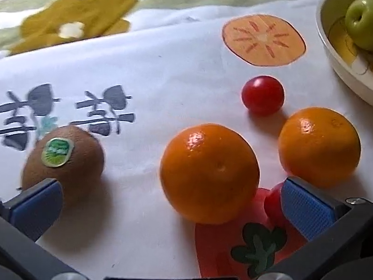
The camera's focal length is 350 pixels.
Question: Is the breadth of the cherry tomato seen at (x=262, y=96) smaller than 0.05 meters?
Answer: yes

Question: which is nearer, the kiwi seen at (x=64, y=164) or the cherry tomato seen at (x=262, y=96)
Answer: the kiwi

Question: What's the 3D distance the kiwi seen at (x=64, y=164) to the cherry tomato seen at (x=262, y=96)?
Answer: 0.154 meters

